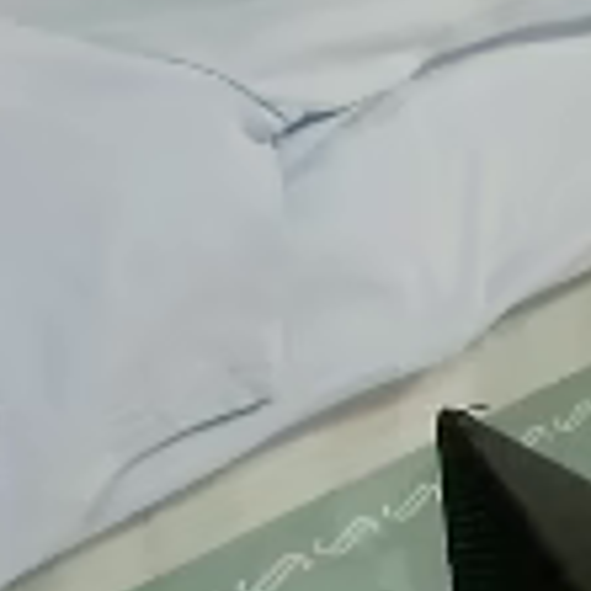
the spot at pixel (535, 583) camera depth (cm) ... 9
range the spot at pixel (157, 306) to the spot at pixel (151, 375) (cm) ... 2
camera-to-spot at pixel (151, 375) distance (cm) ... 37
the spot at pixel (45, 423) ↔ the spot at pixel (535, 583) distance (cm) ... 27
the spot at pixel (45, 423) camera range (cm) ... 35
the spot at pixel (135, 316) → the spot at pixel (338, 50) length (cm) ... 12
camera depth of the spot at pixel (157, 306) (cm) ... 37
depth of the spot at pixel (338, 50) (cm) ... 42
